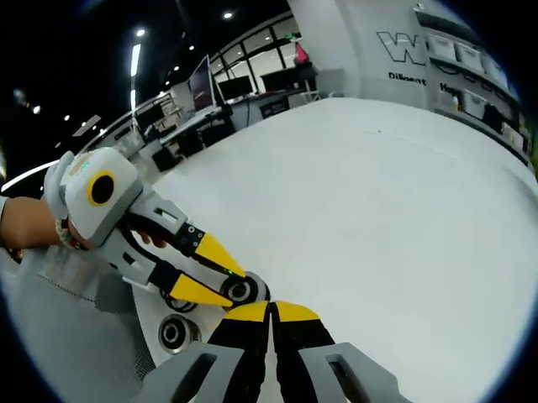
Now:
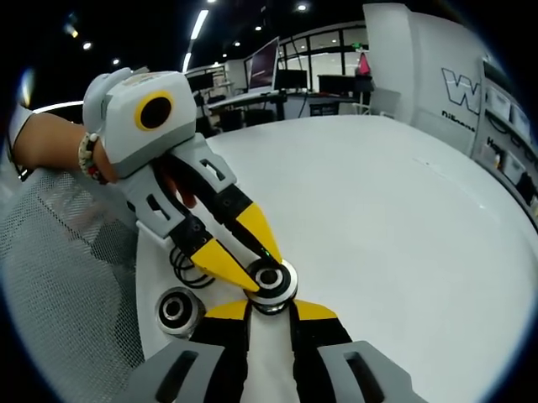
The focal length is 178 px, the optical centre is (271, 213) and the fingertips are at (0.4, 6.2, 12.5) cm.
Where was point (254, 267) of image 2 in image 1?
[225, 286]
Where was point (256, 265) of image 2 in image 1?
[227, 284]
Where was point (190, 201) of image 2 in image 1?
[160, 244]
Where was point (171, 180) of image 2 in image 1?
[139, 231]
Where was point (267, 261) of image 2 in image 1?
[234, 278]
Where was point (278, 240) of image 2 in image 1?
[237, 257]
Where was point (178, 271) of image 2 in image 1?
[169, 302]
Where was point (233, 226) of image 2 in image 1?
[196, 257]
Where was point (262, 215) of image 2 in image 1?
[217, 241]
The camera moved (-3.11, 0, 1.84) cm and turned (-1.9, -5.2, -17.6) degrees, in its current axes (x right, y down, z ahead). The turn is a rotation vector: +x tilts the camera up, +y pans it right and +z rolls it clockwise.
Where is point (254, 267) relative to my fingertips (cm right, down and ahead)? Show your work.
Same point in image 1: (225, 286)
Lens distortion: too large to triangulate
Estimated depth ≈ 13.1 cm
Right of the camera = (x − centre x) × depth / focal length = (254 − 271) × 13.1 / 178 = -1.3 cm
Down from the camera = (y − centre y) × depth / focal length = (267 − 213) × 13.1 / 178 = 4.0 cm
Offset = (right, down, depth) − fingertips = (-1.3, 4.0, 13.1) − (0.4, 6.2, 12.5) = (-1.7, -2.2, 0.6) cm
Between the fingers? no
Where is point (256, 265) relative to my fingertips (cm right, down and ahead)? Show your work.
Same point in image 1: (227, 284)
Lens distortion: too large to triangulate
Estimated depth ≈ 13.2 cm
Right of the camera = (x − centre x) × depth / focal length = (256 − 271) × 13.2 / 178 = -1.1 cm
Down from the camera = (y − centre y) × depth / focal length = (265 − 213) × 13.2 / 178 = 3.9 cm
Offset = (right, down, depth) − fingertips = (-1.1, 3.9, 13.2) − (0.4, 6.2, 12.5) = (-1.5, -2.3, 0.7) cm
Between the fingers? no
